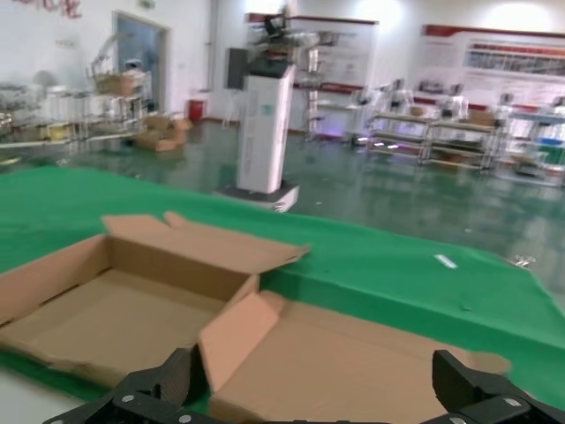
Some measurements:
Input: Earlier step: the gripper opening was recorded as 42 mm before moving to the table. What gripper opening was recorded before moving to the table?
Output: The recorded gripper opening was 42 mm.
Input: What is the depth value of the open lid at (x=353, y=362) in meters?
Output: roughly 0.4m
Input: Is the distance from the camera to point (x=538, y=18) smaller than the distance from the camera to point (x=283, y=288)? Answer yes or no.
Output: no
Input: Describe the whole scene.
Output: Open cardboard packaging sits on a surface covered with green cloth, with dark gripper parts showing at the bottom edge of the view. Behind it is a large room with a shiny green floor, a tall white machine on a base, and shelves and equipment along the white walls. The background is somewhat blurry.
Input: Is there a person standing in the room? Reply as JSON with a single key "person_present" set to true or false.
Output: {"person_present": false}
